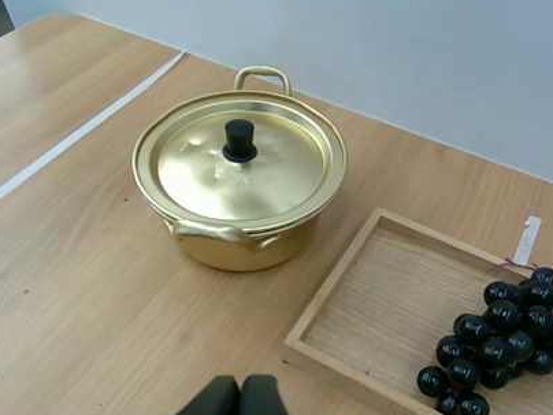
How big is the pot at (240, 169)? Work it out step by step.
Real size: about 16.3 cm
Edge pixels: (194, 100), (303, 249)
Size in the image = sqrt((303 - 194)^2 + (249 - 100)^2) = 185 px
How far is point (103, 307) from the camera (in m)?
0.414
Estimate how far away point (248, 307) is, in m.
0.420
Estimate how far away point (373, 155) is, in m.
0.546
